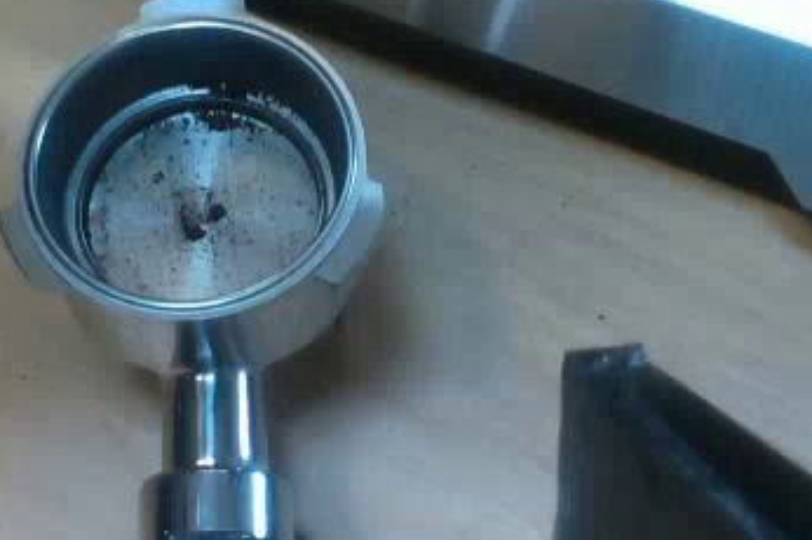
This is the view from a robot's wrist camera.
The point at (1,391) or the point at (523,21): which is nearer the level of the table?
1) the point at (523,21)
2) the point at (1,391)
2

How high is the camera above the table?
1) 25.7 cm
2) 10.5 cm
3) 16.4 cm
1

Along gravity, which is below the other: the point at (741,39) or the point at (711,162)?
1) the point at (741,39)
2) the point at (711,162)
2

